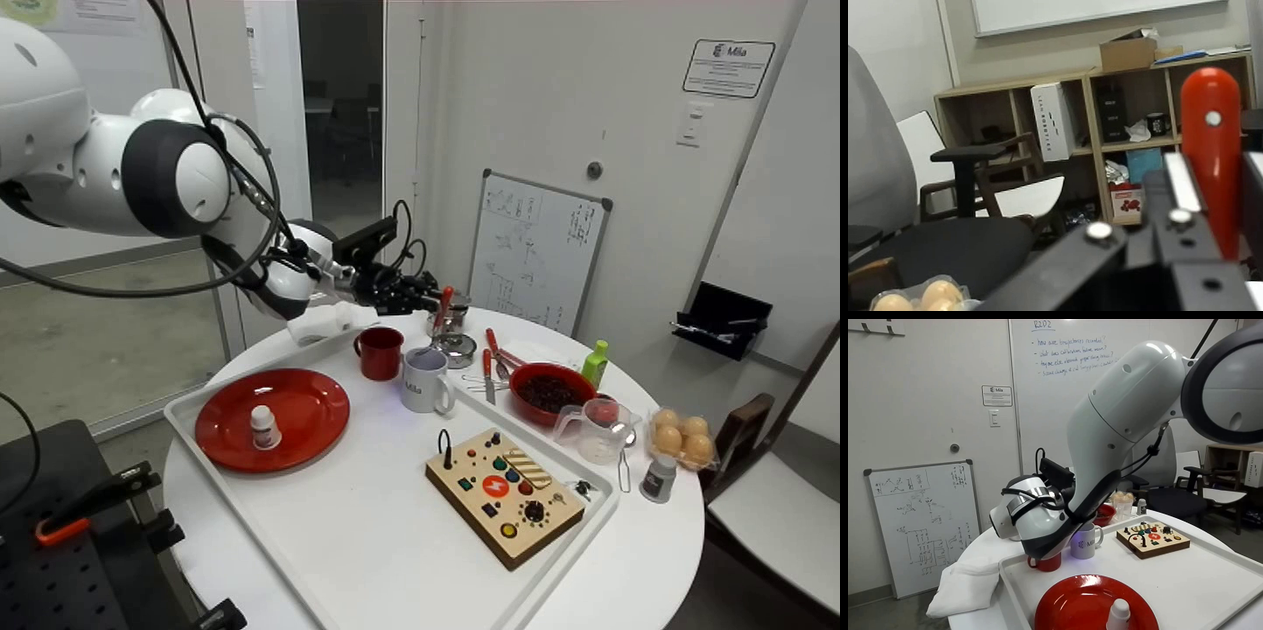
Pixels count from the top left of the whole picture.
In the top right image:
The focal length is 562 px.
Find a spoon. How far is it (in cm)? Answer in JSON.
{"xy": [1210, 97], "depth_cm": 16.0}
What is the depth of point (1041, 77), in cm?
294.4
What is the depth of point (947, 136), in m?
2.864
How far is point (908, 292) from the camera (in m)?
0.595
